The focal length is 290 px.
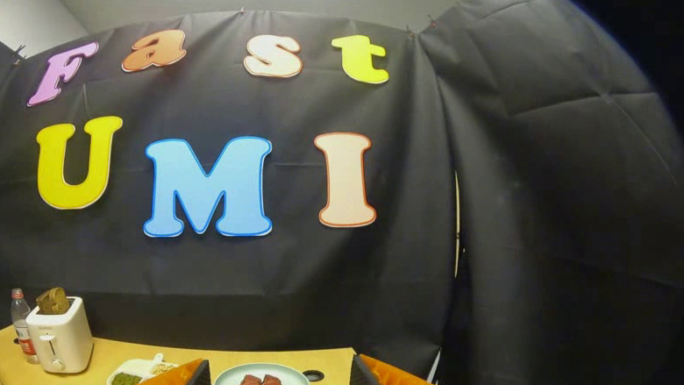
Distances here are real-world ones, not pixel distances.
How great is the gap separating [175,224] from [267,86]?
525mm

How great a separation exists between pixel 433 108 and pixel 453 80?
0.514 ft

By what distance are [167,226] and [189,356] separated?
397 mm

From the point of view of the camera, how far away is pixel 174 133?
0.67 meters

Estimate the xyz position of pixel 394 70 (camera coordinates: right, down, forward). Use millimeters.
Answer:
(208, -498, 911)

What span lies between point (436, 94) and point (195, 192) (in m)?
0.86

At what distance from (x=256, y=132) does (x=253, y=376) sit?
27.14 inches

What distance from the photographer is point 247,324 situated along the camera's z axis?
62.7 cm

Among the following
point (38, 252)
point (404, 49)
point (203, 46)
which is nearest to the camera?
point (38, 252)

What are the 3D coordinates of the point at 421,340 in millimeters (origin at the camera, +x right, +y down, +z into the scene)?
(271, 488, 729)

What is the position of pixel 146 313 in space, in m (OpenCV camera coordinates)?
(-0.515, 0.356, 0.552)

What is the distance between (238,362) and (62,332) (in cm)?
43.6

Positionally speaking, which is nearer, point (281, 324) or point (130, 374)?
point (130, 374)

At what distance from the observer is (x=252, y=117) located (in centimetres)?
74.2

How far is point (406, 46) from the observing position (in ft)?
3.16

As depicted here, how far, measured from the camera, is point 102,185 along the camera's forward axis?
1.822 ft

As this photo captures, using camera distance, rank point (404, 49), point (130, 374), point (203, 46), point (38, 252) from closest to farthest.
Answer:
point (130, 374) < point (38, 252) < point (203, 46) < point (404, 49)

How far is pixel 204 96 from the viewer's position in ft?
2.33

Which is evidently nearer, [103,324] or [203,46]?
[103,324]

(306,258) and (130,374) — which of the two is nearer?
(130,374)

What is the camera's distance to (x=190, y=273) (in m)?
0.61

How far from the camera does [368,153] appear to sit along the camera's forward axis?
0.81 m

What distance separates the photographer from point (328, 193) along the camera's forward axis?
75.5 centimetres
